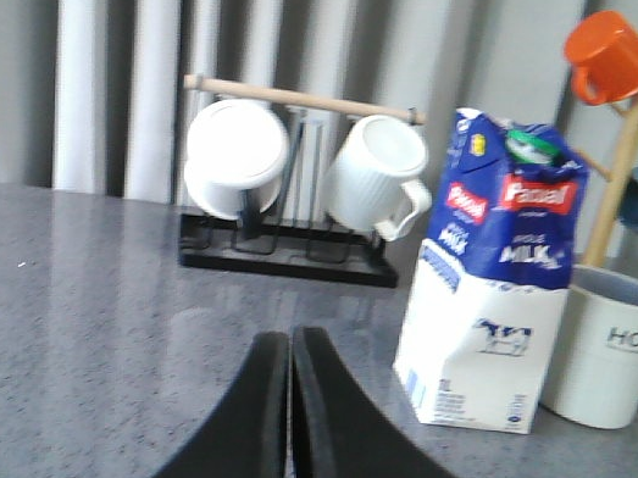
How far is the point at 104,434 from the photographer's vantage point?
1.097 ft

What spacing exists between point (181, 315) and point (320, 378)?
15.75 inches

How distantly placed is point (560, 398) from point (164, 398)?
273mm

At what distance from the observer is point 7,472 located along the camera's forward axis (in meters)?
0.295

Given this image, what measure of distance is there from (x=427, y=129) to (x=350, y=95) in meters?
0.107

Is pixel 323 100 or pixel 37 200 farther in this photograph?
pixel 37 200

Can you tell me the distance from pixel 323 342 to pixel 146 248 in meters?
0.514

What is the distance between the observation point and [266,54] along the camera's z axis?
2.315 feet

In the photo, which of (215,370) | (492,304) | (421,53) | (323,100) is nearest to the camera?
(492,304)

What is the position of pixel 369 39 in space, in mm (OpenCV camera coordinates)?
(63, -251, 756)

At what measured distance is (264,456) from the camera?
74 millimetres

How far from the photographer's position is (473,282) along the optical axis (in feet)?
1.205

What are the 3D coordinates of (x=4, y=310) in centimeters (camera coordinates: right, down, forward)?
(-22.9, 5.2, 43.6)

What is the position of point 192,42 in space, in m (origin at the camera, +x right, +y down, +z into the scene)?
(-0.148, -0.230, 0.694)

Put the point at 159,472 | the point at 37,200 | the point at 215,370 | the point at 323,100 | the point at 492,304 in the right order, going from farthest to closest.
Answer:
the point at 37,200, the point at 323,100, the point at 215,370, the point at 492,304, the point at 159,472

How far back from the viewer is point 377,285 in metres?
0.612

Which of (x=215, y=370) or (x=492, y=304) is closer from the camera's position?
(x=492, y=304)

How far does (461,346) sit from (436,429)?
6.0 cm

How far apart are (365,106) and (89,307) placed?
323 millimetres

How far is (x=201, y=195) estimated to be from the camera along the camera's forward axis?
54.4cm

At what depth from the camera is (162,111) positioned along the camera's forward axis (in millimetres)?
707

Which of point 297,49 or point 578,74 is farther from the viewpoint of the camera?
point 297,49

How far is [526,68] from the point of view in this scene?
757 mm
